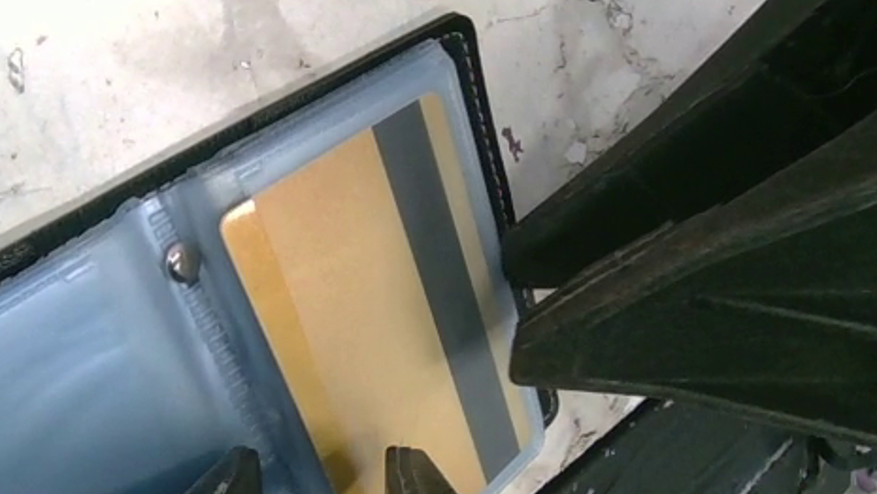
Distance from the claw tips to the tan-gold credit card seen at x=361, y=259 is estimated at 0.04 m.
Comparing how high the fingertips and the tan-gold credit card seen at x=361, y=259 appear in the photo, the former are lower.
